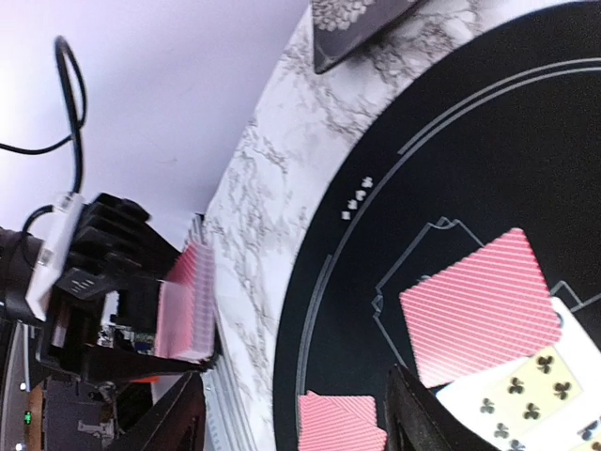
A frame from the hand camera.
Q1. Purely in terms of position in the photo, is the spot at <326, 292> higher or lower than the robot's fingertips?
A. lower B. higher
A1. B

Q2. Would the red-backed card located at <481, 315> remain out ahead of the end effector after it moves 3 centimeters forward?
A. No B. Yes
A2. B

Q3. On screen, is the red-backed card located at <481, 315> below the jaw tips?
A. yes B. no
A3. B

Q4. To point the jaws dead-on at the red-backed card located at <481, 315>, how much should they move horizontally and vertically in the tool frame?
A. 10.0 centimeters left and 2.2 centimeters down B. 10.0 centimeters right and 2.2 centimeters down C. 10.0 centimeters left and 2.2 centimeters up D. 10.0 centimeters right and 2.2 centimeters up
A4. B

